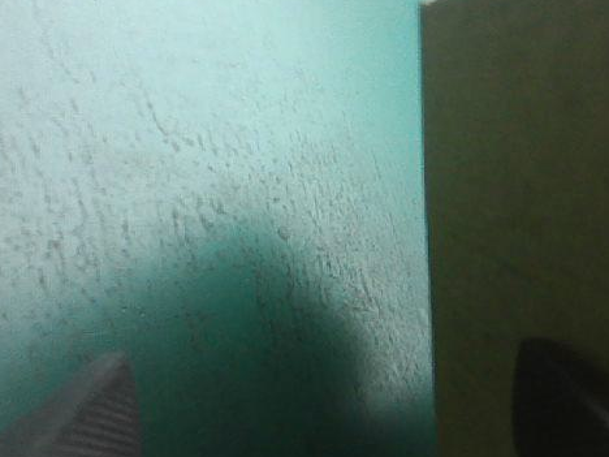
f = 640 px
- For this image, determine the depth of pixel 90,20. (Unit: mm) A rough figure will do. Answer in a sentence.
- The distance from the camera to pixel 90,20 comes out to 378 mm.
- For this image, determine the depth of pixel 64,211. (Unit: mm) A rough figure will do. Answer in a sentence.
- The distance from the camera to pixel 64,211 comes out to 326 mm.
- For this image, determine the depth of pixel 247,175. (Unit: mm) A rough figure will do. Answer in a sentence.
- The distance from the camera to pixel 247,175 comes out to 418 mm.
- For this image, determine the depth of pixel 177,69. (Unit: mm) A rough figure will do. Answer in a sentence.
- The distance from the camera to pixel 177,69 comes out to 409 mm.
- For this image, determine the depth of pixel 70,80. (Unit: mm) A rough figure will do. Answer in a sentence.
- The distance from the camera to pixel 70,80 comes out to 355 mm.
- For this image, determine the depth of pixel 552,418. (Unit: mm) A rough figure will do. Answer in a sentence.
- The distance from the camera to pixel 552,418 comes out to 101 mm.
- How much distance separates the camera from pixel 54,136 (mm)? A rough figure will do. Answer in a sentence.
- Pixel 54,136 appears at a camera distance of 337 mm.
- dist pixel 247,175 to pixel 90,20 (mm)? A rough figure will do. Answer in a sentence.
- Taking depth into account, pixel 247,175 and pixel 90,20 are 129 mm apart.
